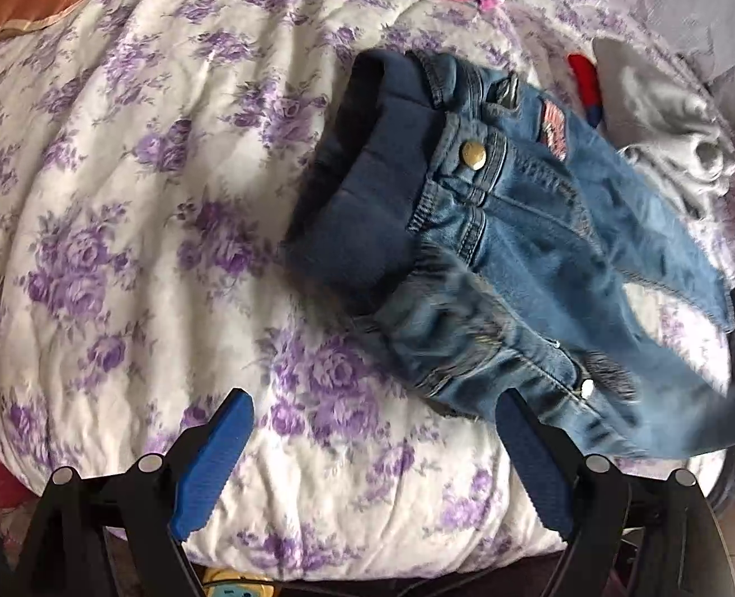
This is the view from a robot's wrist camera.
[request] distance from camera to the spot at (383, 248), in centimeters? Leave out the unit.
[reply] 15.7
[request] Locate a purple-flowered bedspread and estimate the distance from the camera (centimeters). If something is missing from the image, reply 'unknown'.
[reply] (96, 204), 14.3 centimetres
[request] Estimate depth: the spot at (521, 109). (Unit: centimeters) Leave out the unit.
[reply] 22.0
